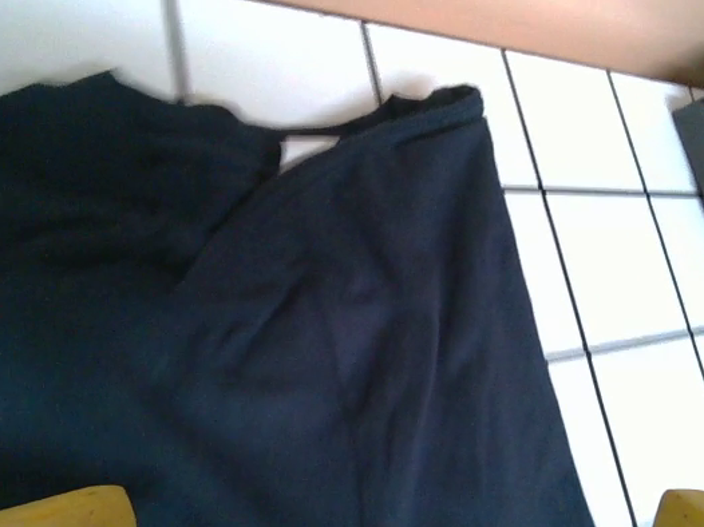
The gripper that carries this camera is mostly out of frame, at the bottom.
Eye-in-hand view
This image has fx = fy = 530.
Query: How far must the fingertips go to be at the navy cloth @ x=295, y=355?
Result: 129 mm
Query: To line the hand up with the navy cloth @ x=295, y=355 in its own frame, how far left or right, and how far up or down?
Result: 39 mm left, then 35 mm down
